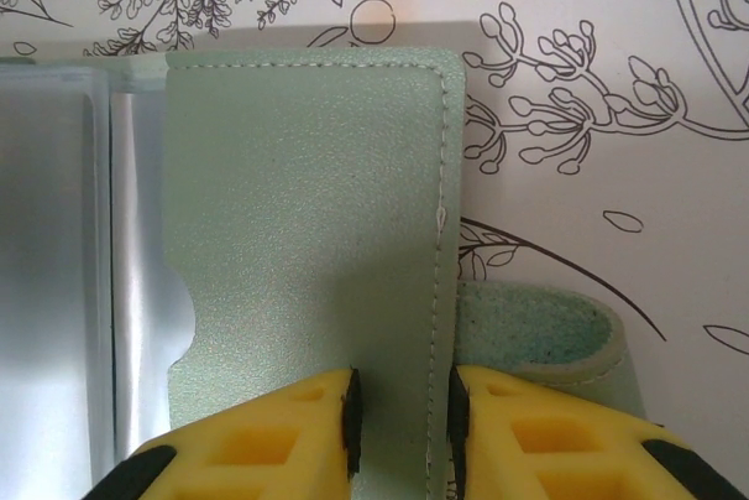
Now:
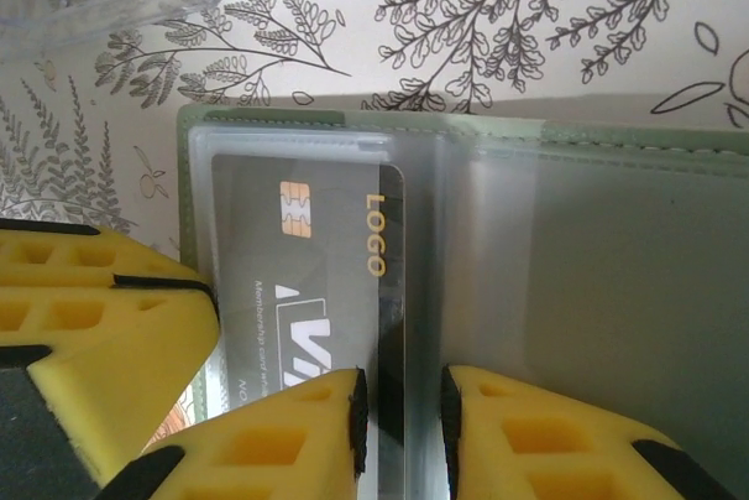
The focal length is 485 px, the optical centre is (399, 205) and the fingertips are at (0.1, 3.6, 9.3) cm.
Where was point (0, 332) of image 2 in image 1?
out of view
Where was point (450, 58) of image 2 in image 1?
[159, 10]
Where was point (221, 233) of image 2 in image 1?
out of view
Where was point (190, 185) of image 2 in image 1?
out of view
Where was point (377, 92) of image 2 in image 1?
[97, 41]
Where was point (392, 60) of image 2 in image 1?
[110, 11]
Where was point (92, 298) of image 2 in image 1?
out of view
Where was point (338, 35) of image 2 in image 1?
out of view
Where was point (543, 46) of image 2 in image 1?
[229, 0]
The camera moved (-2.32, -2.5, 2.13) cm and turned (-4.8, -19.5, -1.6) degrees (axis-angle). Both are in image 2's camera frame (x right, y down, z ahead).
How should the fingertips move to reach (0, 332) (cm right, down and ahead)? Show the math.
In image 1: out of view, so can't triangulate
Depth ≈ 8.8 cm
Right of the camera = (x - centre x) * depth / focal length = (0 - 399) * 8.8 / 485 = -7.2 cm
Down from the camera = (y - centre y) * depth / focal length = (332 - 205) * 8.8 / 485 = 2.3 cm
Offset = (right, down, depth) - fingertips = (-7.2, 2.3, 8.8) - (0.1, 3.6, 9.3) = (-7.3, -1.3, -0.5) cm
Between the fingers? no
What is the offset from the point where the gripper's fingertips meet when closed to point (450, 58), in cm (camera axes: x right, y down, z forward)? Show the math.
In image 1: (159, 10)
Lens distortion: small
With the camera's turn undone = (159, 10) rotated by (4.8, 19.5, 1.6) degrees = (342, -21)
Disparity in x = 342 - 450 = -108 px
Pixels from centre = 342 - 399 = -57 px
Depth = (focal length * move right - pixels from centre * move ahead) / disparity = (485 * (-2.32) - (-57) * 2.13) / (-108) = (-1125.2 - (-121.41)) / (-108) = -1003.79 / (-108) = 9.3 cm
Right of the camera = (x - centre x) * depth / focal length = (450 - 399) * 9.3 / 485 = 1.0 cm
Down from the camera = (y - centre y) * depth / focal length = (58 - 205) * 9.3 / 485 = -2.8 cm
Offset = (right, down, depth) - fingertips = (1.0, -2.8, 9.3) - (0.1, 3.6, 9.3) = (0.9, -6.4, 0.0) cm
Between the fingers? no
